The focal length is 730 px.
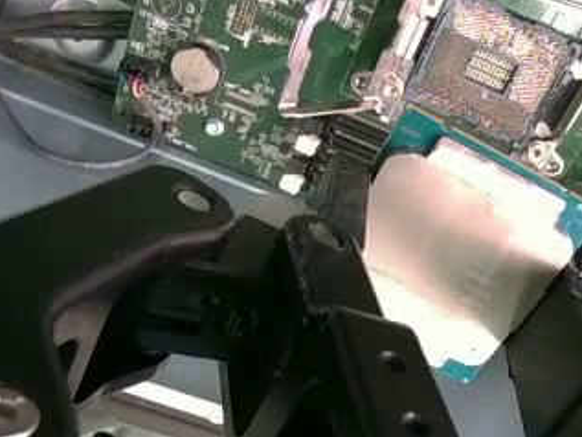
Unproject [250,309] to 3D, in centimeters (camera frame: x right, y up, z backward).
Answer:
(-0.6, -1.3, -10.8)

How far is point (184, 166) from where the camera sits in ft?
1.114

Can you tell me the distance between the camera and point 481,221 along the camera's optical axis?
0.140 m

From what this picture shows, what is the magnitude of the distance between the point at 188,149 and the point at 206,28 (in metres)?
0.057

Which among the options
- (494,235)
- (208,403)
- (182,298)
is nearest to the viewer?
(182,298)

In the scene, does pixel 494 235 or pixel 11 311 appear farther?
pixel 494 235

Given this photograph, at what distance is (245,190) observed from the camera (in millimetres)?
340

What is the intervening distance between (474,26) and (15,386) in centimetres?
26.2

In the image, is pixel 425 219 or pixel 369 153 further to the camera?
pixel 369 153

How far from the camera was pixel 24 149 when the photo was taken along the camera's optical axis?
0.310m

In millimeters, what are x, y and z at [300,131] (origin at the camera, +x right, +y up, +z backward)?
(5, 38, -328)

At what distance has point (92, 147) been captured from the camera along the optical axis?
1.070ft

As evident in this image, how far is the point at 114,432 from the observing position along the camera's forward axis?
1.435ft

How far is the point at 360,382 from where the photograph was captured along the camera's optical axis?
7.9 centimetres

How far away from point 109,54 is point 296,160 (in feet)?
0.326

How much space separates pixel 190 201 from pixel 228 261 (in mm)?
10

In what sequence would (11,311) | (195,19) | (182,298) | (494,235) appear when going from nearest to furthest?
(11,311) < (182,298) < (494,235) < (195,19)

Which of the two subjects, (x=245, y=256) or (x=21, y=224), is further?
(x=245, y=256)

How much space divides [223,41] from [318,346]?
24.7cm

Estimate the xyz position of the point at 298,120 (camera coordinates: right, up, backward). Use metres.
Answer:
(0.004, 0.043, -0.330)

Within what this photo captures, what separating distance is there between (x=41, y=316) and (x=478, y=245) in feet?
0.289

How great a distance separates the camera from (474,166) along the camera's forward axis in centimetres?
14.0

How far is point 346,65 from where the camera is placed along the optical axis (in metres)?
0.314
